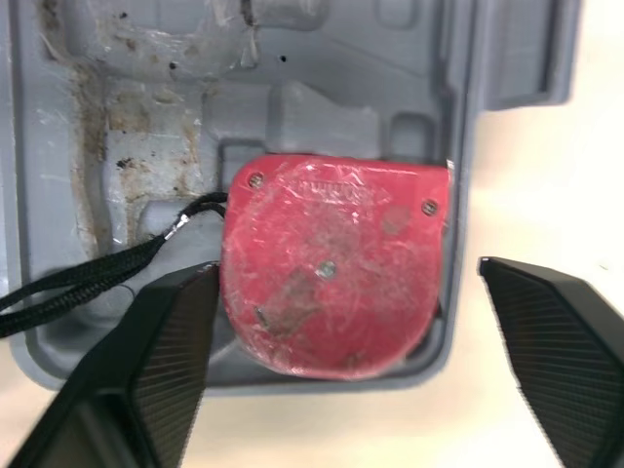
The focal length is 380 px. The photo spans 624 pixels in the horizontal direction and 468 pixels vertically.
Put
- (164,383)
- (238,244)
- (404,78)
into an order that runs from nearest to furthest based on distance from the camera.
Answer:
(164,383)
(238,244)
(404,78)

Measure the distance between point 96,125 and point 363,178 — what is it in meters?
0.073

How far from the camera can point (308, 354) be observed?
0.313 ft

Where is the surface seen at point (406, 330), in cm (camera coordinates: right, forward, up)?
(2.4, 9.9, -2.5)

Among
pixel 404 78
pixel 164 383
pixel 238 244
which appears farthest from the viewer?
pixel 404 78

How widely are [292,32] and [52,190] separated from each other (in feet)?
0.259

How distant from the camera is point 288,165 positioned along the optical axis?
95 millimetres

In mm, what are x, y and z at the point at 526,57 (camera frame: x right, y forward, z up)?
(59, 107, 50)

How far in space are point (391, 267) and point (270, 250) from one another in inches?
1.22

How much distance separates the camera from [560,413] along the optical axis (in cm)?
7.1

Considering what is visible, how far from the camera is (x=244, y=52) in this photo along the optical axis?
111 mm

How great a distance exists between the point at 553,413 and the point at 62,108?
13.0cm

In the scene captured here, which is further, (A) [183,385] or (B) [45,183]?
(B) [45,183]

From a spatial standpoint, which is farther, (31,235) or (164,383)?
(31,235)

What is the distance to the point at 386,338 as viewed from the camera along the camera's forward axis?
99 millimetres

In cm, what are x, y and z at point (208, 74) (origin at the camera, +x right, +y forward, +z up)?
(-3.1, 11.0, 4.6)

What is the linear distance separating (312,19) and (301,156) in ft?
0.150

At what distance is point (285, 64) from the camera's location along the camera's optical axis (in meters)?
0.112

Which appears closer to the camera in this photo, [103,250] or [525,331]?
[525,331]

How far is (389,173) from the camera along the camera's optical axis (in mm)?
98

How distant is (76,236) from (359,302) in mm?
75

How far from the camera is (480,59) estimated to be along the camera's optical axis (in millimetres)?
112

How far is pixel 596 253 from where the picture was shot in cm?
14.7
